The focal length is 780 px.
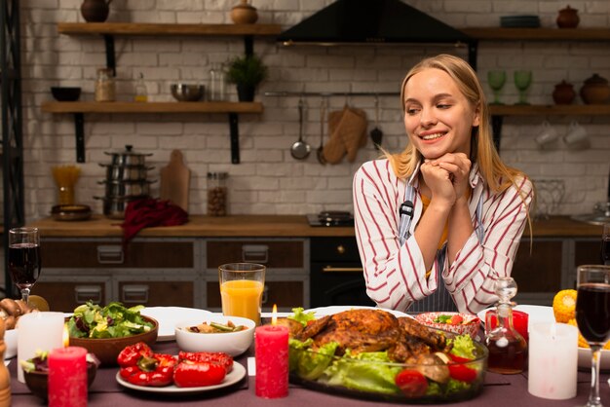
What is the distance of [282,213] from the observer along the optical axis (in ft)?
15.3

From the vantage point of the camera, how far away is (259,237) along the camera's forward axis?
401 cm

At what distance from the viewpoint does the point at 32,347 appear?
4.71 feet

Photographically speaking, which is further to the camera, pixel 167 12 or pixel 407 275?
pixel 167 12

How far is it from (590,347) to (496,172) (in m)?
1.07

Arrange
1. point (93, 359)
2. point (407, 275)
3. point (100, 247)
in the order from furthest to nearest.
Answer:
point (100, 247) > point (407, 275) > point (93, 359)

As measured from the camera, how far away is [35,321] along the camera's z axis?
143cm

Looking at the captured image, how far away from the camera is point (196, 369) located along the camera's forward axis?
1.43 m

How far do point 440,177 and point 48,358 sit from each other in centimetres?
126

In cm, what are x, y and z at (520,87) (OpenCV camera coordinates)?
(124, -67, 448)

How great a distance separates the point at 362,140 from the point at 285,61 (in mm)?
645

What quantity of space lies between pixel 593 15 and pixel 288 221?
220cm

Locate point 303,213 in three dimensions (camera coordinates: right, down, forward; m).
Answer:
(-0.01, 0.06, 4.65)

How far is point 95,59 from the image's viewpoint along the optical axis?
454 centimetres

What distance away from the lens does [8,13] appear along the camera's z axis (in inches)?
174

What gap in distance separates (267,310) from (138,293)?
2.21 feet

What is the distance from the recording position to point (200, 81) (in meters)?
4.55

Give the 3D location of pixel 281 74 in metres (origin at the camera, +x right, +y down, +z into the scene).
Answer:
(-0.14, -0.75, 4.57)

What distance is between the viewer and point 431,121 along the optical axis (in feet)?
7.41

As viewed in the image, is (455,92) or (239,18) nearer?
(455,92)

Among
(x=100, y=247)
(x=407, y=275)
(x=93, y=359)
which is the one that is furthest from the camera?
(x=100, y=247)

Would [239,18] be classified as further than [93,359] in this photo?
Yes

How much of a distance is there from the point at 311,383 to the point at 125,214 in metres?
2.90
